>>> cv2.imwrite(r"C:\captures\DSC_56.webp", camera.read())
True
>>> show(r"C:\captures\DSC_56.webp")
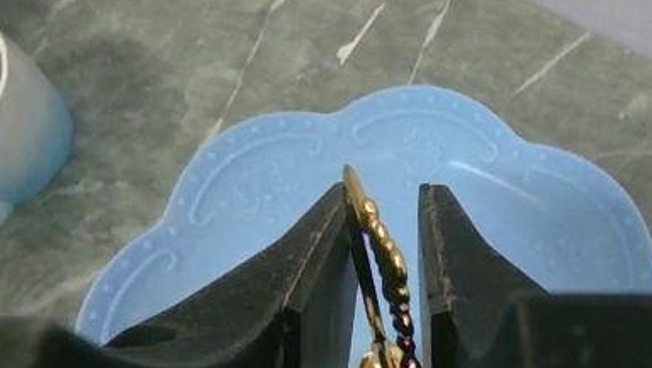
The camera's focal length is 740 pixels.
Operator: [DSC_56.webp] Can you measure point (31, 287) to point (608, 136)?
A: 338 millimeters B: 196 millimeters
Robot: A
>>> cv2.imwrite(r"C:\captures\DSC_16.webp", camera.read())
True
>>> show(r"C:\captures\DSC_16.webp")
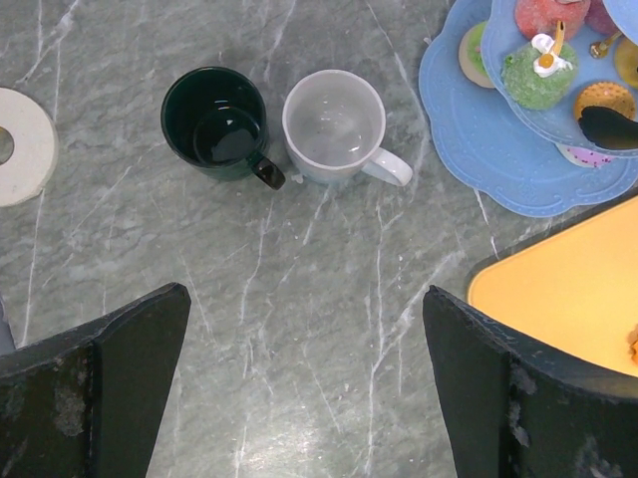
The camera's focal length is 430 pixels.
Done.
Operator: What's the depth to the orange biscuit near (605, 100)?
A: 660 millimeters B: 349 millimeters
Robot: B
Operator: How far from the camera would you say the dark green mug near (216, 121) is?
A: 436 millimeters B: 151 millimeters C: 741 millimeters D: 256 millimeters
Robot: A
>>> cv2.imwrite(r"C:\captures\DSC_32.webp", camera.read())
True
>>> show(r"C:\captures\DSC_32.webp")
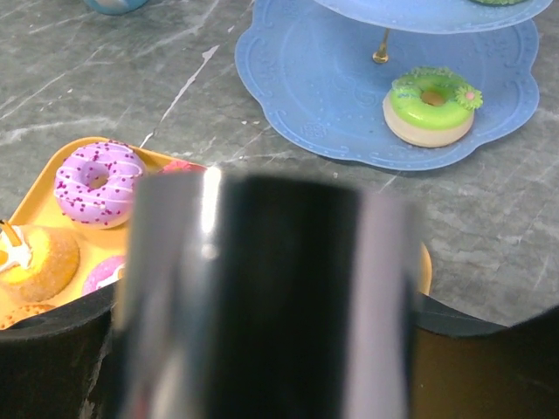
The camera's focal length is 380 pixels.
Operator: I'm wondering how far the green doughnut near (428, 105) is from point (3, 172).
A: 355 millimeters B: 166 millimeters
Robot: A
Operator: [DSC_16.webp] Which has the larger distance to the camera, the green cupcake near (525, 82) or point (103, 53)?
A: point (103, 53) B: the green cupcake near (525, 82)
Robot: A
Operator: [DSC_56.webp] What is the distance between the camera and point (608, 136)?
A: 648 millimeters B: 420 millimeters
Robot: B
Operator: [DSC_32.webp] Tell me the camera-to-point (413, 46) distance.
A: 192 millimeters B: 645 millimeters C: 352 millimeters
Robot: C
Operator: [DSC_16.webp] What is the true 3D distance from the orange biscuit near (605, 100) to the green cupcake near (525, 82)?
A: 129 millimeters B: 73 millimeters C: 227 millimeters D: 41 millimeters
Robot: B
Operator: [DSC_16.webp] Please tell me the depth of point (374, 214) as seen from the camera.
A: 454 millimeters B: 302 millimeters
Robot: A
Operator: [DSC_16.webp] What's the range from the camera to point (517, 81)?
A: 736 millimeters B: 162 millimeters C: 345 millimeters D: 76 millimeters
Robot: C
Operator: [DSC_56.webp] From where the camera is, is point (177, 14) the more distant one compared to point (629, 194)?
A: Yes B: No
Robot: A
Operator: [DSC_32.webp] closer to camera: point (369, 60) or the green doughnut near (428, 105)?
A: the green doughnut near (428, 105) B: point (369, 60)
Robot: A
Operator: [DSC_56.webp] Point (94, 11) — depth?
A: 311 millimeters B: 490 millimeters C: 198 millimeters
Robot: B
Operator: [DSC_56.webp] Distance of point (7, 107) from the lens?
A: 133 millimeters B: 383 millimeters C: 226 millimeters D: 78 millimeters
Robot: B
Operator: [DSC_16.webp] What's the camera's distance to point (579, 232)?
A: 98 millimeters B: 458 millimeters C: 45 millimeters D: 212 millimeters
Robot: B
